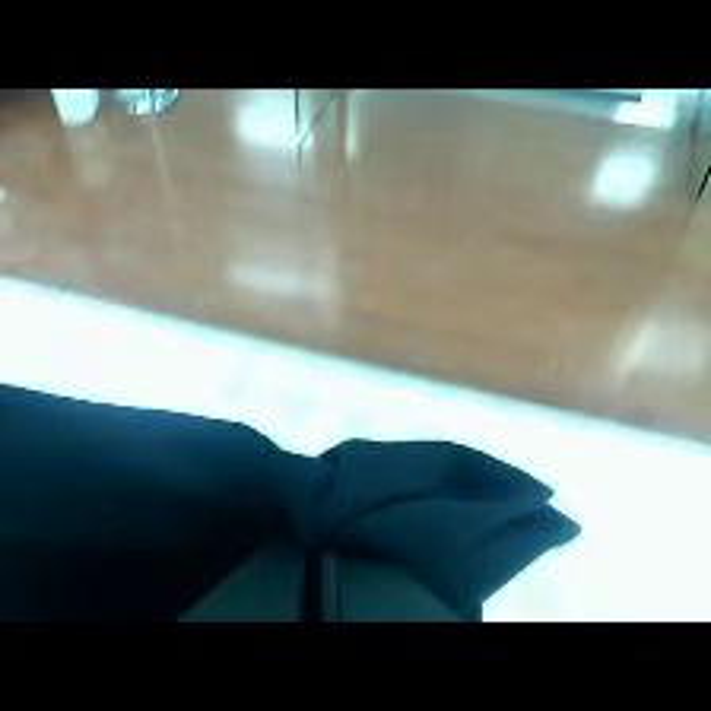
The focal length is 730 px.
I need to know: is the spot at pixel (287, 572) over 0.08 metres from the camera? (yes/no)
yes
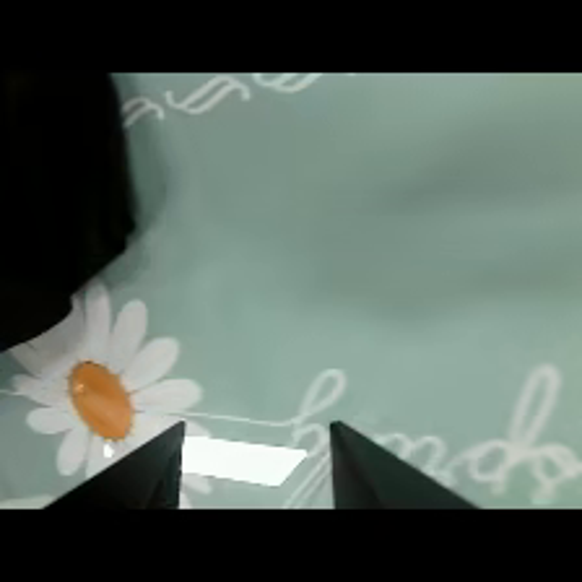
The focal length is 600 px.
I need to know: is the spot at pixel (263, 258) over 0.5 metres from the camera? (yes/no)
no
